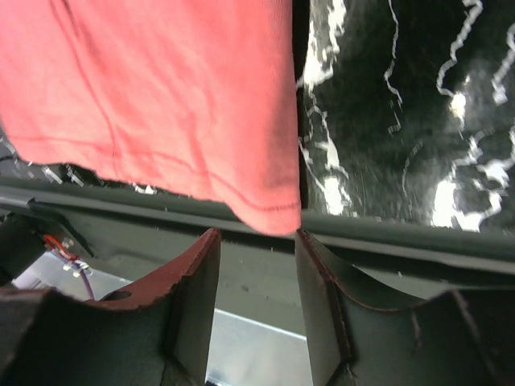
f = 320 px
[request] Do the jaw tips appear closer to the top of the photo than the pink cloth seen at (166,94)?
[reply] no
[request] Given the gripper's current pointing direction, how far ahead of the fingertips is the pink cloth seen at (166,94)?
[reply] 63 millimeters
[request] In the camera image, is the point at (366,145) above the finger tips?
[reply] yes
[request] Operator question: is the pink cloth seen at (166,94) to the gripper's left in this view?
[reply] yes
